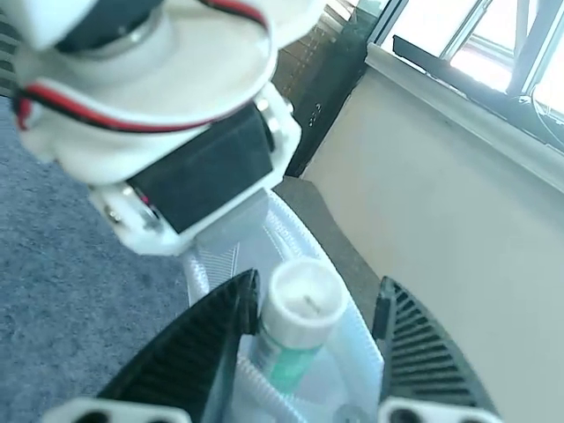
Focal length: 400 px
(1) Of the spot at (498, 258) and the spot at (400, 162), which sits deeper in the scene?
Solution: the spot at (400, 162)
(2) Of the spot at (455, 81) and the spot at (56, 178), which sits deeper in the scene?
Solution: the spot at (455, 81)
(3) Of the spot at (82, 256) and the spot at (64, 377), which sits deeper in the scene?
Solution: the spot at (82, 256)
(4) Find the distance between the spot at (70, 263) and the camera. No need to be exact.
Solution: 12 inches
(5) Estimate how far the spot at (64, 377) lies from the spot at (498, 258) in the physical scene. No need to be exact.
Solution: 19 inches
